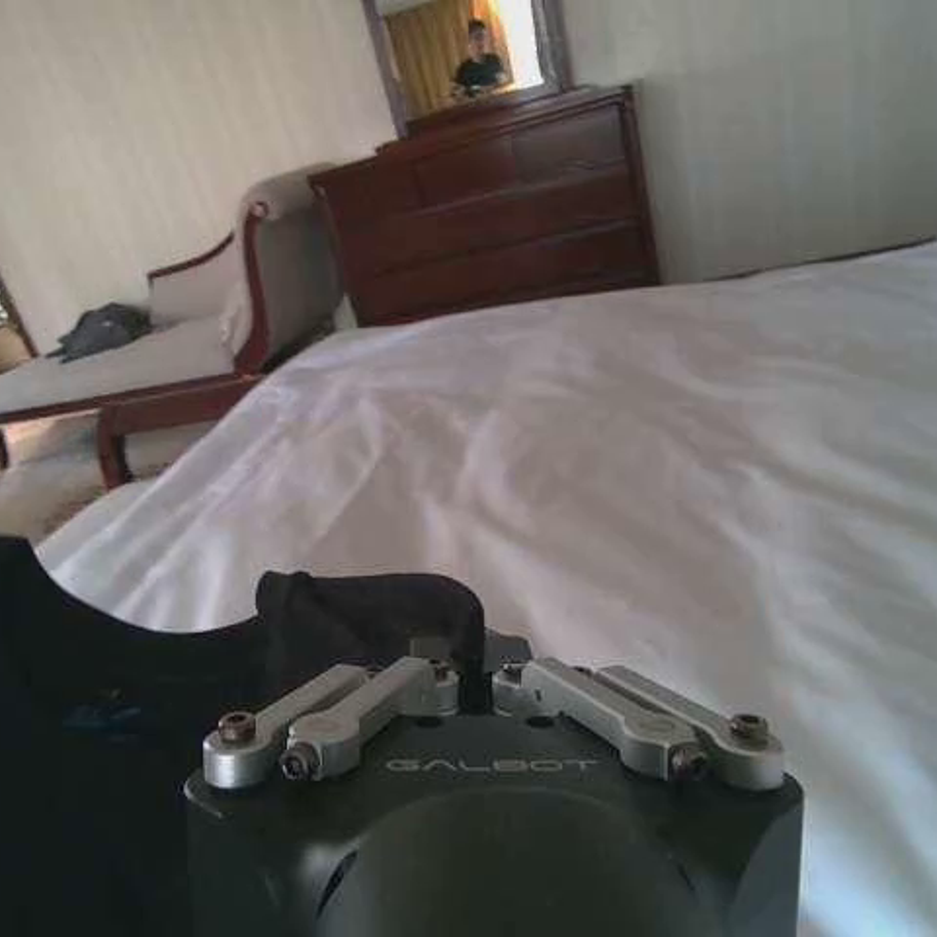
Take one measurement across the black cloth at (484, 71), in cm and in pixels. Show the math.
Real span ≈ 18.2 cm
Edges: (455, 80), (501, 66)
Apparent span = √((501 - 455)² + (80 - 66)²) = 48 px
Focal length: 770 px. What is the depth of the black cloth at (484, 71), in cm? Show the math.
Depth = focal length × real span / apparent span = 770 × 18.2 / 48 = 292.0 cm
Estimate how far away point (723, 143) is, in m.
2.771
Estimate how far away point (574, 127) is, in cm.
246.1
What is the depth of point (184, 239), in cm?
355.5
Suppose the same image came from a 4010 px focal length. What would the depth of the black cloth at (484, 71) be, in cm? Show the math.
Depth = focal length × real span / apparent span = 4010 × 18.2 / 48 = 1520.5 cm
